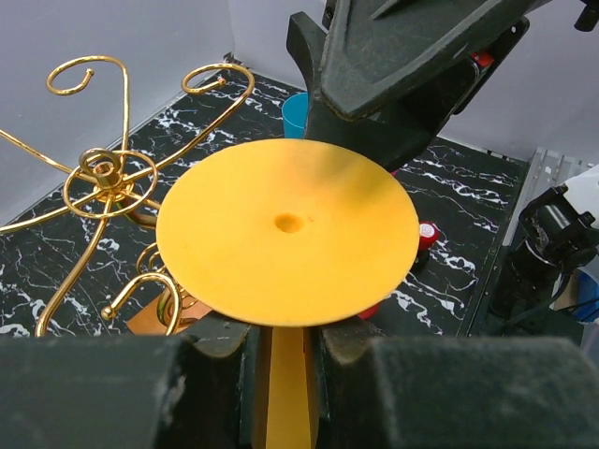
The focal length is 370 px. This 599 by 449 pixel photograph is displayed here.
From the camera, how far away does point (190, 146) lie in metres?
0.25

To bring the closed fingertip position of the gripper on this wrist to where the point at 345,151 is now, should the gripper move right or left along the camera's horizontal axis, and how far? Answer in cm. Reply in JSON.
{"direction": "right", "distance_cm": 2.0}

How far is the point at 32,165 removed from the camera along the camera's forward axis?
0.64 metres

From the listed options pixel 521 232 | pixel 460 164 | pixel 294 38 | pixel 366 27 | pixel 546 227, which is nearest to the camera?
pixel 366 27

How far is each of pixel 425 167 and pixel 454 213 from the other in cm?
11.3

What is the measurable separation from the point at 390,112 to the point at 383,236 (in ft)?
0.32

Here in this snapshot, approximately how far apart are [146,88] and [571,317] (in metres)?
0.87

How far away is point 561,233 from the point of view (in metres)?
0.42

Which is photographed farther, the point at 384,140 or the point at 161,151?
the point at 161,151

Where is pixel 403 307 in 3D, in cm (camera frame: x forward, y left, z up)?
(13.1, -4.0, -2.9)

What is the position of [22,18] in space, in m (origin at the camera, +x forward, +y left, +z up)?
(0.548, 0.407, 0.315)

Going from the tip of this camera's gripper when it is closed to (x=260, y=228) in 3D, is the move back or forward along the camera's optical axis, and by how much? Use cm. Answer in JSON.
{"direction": "back", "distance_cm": 5.0}

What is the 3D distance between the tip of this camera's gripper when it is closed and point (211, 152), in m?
0.61

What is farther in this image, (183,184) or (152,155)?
(152,155)

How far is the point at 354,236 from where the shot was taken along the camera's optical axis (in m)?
0.10

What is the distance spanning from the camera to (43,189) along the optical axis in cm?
65.9

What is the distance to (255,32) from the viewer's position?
874mm

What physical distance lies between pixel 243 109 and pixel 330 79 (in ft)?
2.43

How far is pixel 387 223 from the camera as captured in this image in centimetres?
10.0

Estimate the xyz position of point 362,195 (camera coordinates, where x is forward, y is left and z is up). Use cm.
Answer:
(10.9, -2.1, 0.9)

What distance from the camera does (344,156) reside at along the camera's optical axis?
0.12 meters

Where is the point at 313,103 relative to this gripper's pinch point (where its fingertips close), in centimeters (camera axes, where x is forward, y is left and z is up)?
(1.4, -1.1, 7.4)

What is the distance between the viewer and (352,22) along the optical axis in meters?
0.10

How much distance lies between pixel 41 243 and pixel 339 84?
2.137 feet

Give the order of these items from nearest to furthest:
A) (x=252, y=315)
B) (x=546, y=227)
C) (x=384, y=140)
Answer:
(x=252, y=315)
(x=384, y=140)
(x=546, y=227)

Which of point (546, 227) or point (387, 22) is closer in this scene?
point (387, 22)

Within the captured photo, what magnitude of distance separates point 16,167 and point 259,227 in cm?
70.3
